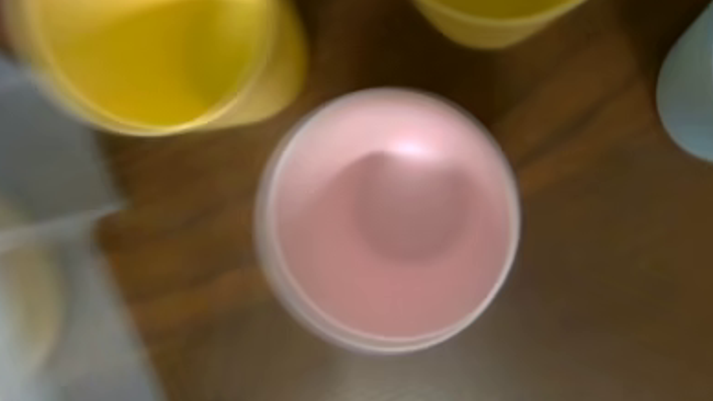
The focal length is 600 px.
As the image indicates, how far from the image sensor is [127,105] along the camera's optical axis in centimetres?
20.5

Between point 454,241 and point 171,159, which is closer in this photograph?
point 454,241

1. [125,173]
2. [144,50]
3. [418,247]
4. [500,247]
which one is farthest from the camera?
[125,173]

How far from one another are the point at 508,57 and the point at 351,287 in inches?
4.83

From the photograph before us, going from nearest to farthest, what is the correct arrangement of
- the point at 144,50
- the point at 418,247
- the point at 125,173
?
the point at 144,50, the point at 418,247, the point at 125,173

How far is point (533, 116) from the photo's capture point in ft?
0.82

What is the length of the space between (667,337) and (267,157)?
19.3 centimetres

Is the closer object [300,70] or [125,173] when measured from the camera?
[300,70]

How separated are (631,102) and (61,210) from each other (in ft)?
0.83

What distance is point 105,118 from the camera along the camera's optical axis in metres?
0.19

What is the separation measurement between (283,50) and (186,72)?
0.07m

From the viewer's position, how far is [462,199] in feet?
0.83

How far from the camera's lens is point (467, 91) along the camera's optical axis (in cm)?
25.4

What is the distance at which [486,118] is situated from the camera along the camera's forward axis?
254mm

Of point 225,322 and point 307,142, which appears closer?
point 307,142

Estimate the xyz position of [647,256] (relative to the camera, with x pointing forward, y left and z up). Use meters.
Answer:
(0.243, -0.126, -0.024)

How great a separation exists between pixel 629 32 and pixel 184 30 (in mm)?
185

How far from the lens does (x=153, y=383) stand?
0.28 metres

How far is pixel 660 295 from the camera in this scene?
243 millimetres

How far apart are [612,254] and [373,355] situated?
115 mm

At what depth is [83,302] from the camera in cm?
28.5

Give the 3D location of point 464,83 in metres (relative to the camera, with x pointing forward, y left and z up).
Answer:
(0.254, -0.046, 0.050)

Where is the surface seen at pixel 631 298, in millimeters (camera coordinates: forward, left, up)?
(245, -120, -43)
